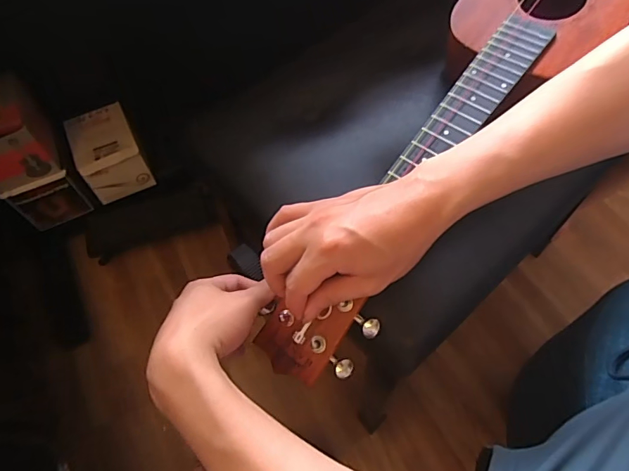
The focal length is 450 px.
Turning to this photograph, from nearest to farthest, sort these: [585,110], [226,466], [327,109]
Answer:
[226,466], [585,110], [327,109]

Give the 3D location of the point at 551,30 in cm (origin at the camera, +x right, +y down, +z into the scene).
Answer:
(21.5, -18.6, 40.4)

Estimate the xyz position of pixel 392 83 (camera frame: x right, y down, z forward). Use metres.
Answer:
(0.087, -0.170, 0.495)

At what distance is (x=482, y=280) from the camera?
0.386 m

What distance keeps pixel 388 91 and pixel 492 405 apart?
0.630 meters

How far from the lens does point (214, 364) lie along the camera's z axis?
286mm

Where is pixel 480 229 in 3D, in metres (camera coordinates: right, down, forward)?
(0.142, -0.005, 0.380)

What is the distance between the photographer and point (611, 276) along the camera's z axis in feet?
3.185

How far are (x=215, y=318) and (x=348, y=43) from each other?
414 mm

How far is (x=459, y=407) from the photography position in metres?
0.819

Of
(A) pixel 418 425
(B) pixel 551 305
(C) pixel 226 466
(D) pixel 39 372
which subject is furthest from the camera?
(B) pixel 551 305

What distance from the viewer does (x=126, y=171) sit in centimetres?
92.4

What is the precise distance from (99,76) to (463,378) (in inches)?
36.75

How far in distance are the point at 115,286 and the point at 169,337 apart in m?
0.783

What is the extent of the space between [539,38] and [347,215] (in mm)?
258

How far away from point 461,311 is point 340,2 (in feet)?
2.197

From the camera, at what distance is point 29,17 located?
0.746 meters

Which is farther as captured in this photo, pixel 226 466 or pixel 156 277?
pixel 156 277

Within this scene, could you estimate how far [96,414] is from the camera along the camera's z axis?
80.4 centimetres

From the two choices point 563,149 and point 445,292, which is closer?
point 563,149

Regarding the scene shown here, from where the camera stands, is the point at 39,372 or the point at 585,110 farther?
the point at 39,372

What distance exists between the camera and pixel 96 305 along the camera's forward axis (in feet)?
3.161

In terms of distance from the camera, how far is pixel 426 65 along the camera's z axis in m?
0.510
